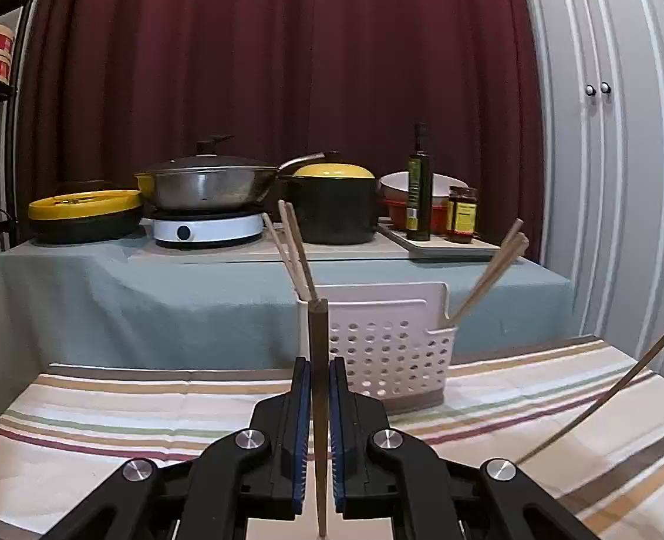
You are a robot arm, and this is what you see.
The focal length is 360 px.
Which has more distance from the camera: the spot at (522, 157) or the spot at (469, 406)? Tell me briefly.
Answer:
Farther: the spot at (522, 157)
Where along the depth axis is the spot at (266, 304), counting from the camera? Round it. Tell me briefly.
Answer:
Close to 60cm.
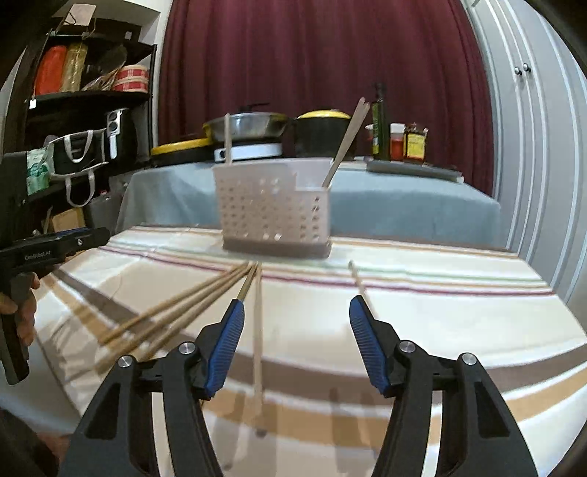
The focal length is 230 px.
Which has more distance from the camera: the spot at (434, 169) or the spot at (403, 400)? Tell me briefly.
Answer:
Farther: the spot at (434, 169)
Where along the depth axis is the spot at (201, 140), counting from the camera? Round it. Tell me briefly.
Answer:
Close to 74cm.
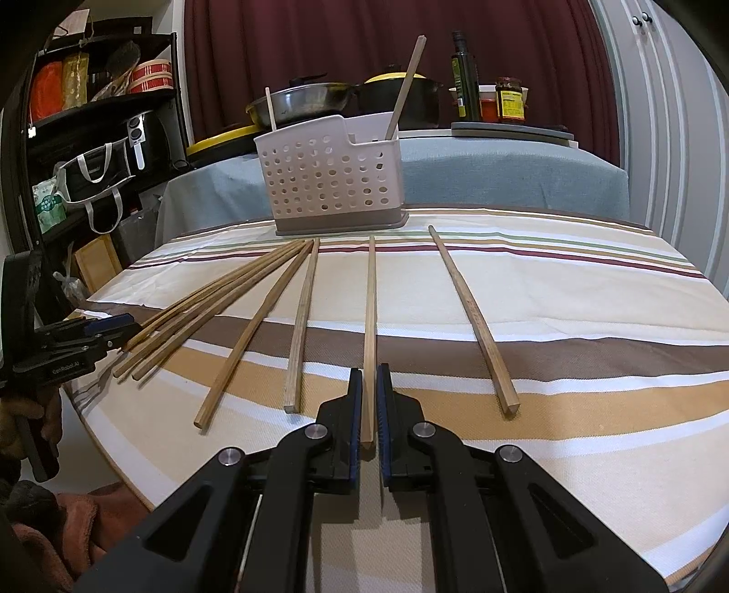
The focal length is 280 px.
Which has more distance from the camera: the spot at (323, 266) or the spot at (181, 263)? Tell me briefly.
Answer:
Farther: the spot at (181, 263)
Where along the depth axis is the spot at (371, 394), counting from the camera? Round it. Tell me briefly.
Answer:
Close to 12cm.
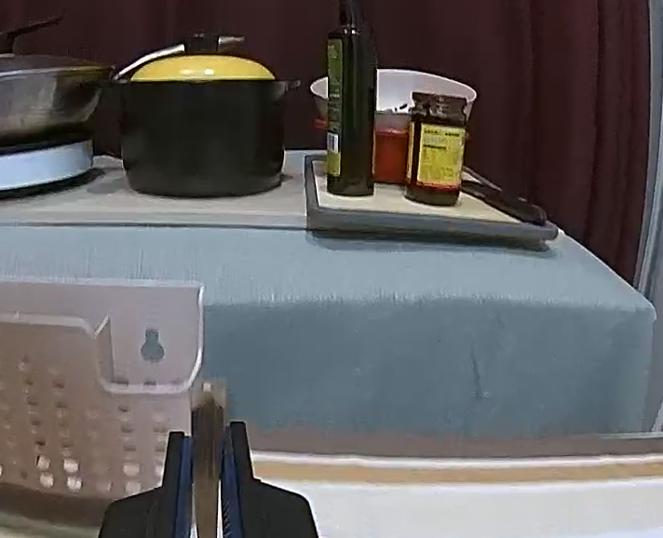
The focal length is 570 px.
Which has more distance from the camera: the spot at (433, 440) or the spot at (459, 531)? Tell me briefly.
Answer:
Farther: the spot at (433, 440)
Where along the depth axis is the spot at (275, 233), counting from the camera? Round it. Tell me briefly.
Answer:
Close to 61cm.
